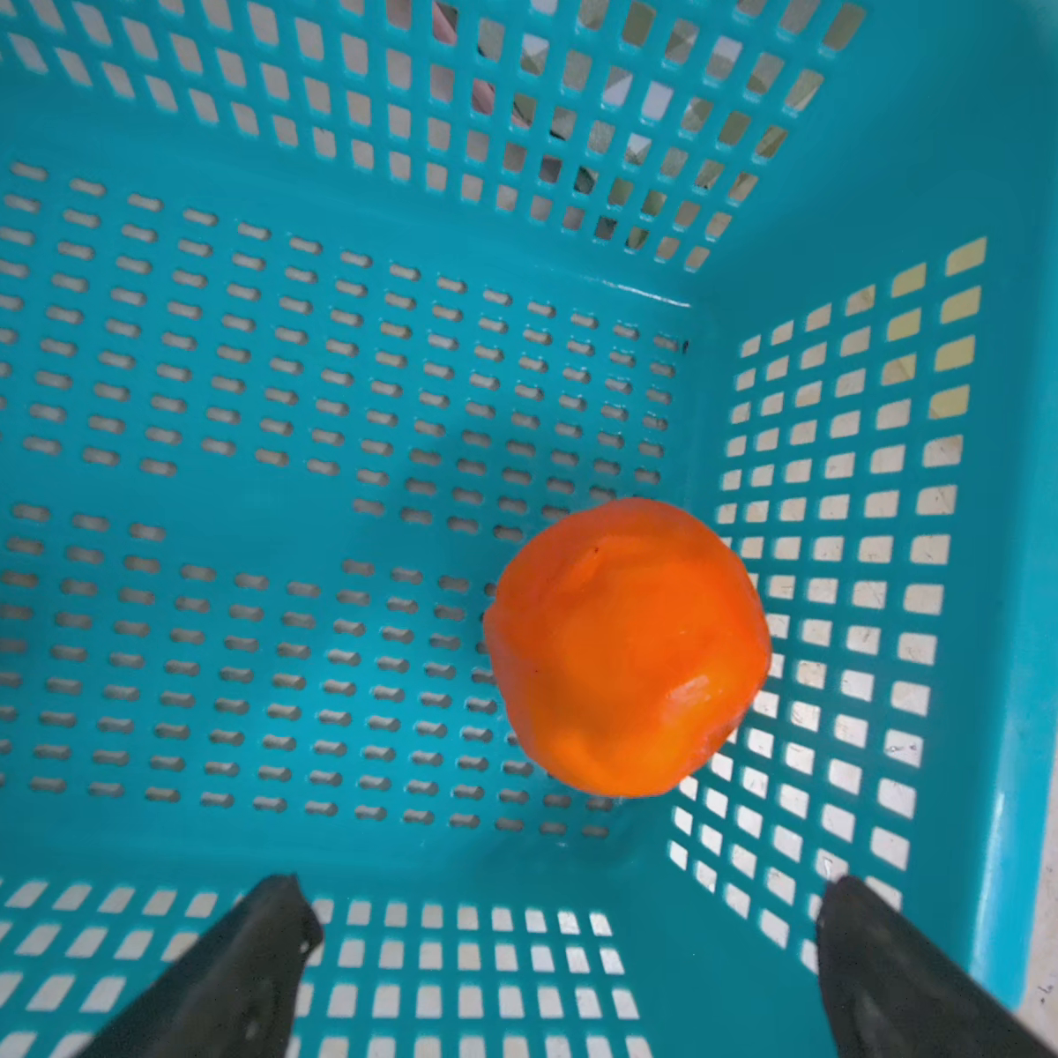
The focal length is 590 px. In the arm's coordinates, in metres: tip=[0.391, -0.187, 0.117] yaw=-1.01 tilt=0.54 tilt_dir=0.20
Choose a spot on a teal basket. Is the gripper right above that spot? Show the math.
Teal basket: at (209, 306)
Going straight down, the gripper lands at: (481, 737)
Offset right in the image ≈ -0.081 m
Offset up in the image ≈ 0.124 m
Image right, in the arm's axes = (cos(yaw), sin(yaw)) = (cos(-1.01), sin(-1.01)) = (0.532, -0.847)
Image up, in the arm's axes = (-sin(yaw), cos(yaw)) = (0.847, 0.532)
Move = offset right × image right + offset up × image up = -0.081 × (0.532, -0.847) + 0.124 × (0.847, 0.532) = (0.062, 0.135) m
Goal = tip + move = (0.391, -0.187) + (0.062, 0.135) = (0.453, -0.052) m
Length of the move = √(0.062² + 0.135²) = 0.149 m
Lined up (within 0.02 m)? 0.149 ≥ 0.02, so no
